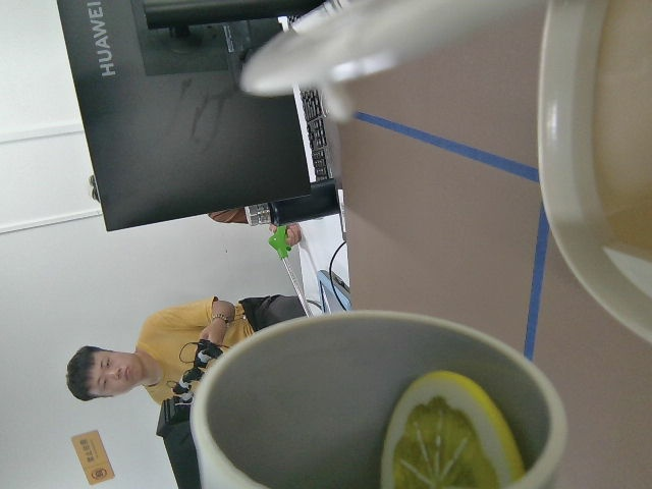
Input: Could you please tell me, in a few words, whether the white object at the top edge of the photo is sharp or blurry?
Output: It is blurry.
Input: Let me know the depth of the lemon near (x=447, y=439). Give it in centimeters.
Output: Roughly 13.1 cm.
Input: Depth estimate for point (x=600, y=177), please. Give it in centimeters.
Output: Roughly 15.3 cm.
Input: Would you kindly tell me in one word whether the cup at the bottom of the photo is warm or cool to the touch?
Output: Unknown
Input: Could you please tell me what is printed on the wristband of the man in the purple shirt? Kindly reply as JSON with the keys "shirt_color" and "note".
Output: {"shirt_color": "yellow", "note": "The man's shirt is yellow, not purple, and no print on his wristband can be read."}
